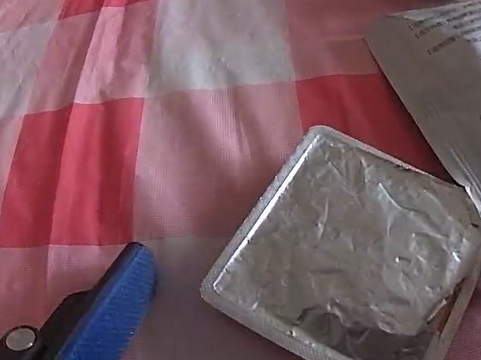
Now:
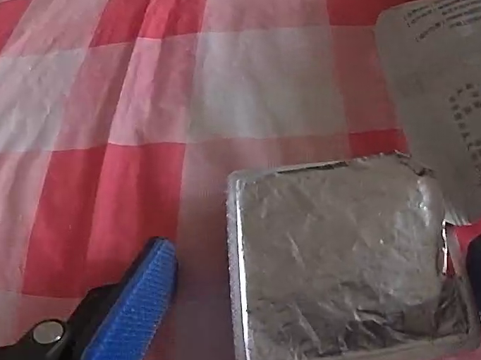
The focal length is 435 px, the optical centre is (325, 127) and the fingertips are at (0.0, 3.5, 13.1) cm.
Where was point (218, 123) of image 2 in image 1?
[174, 78]
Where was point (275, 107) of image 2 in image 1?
[228, 61]
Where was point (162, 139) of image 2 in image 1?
[123, 96]
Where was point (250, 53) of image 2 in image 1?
[207, 14]
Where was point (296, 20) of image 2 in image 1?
out of view
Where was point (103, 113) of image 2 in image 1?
[70, 77]
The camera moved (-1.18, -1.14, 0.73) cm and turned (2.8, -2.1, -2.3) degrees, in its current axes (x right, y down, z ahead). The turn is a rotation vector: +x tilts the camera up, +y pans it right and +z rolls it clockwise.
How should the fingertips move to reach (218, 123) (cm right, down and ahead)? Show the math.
Match in image 1: (174, 78)
Lens distortion: too large to triangulate
Depth by eye ≈ 15.0 cm
Right of the camera = (x - centre x) * depth / focal length = (218 - 325) * 15.0 / 435 = -3.7 cm
Down from the camera = (y - centre y) * depth / focal length = (123 - 127) * 15.0 / 435 = -0.1 cm
From the fingertips = (right, down, depth) - fingertips = (-3.7, -0.1, 15.0) - (0.0, 3.5, 13.1) = (-3.7, -3.6, 1.9) cm
Is that point where the fingertips would close? no
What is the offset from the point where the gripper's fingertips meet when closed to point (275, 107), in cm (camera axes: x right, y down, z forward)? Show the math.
Match in image 1: (228, 61)
Lens distortion: small
With the camera's turn undone = (228, 61) rotated by (-2.8, 2.1, 2.3) degrees = (247, 80)
Shift in x = 247 - 275 = -28 px
Pixels from centre = 247 - 325 = -78 px
Depth = (focal length * move right - pixels from centre * move ahead) / shift = (435 * (-1.18) - (-78) * 0.73) / (-28) = (-513.3 - (-56.94)) / (-28) = -456.36 / (-28) = 16.3 cm
Right of the camera = (x - centre x) * depth / focal length = (275 - 325) * 16.3 / 435 = -1.9 cm
Down from the camera = (y - centre y) * depth / focal length = (107 - 127) * 16.3 / 435 = -0.7 cm
From the fingertips = (right, down, depth) - fingertips = (-1.9, -0.7, 16.3) - (0.0, 3.5, 13.1) = (-1.9, -4.2, 3.2) cm
Is that point where the fingertips would close? no
